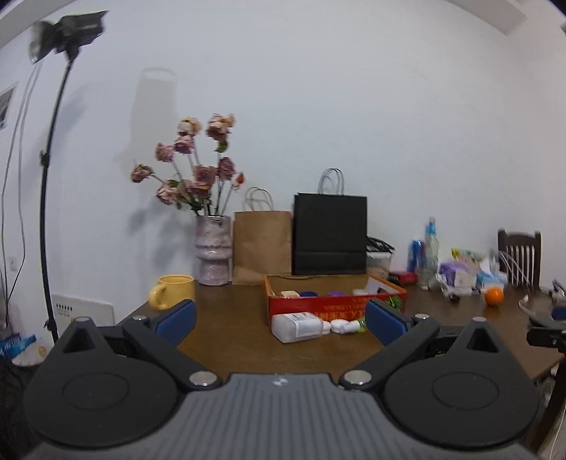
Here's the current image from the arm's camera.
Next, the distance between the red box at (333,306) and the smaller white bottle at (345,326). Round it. ~6 centimeters.
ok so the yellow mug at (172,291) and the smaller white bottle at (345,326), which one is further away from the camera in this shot The yellow mug.
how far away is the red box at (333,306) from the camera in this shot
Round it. ~55 centimeters.
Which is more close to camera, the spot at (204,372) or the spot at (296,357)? The spot at (204,372).
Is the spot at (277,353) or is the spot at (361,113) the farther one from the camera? The spot at (361,113).
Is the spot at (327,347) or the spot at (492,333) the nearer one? The spot at (492,333).
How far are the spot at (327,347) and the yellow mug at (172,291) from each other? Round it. ~38 centimeters.
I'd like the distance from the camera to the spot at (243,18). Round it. ~93 centimeters.
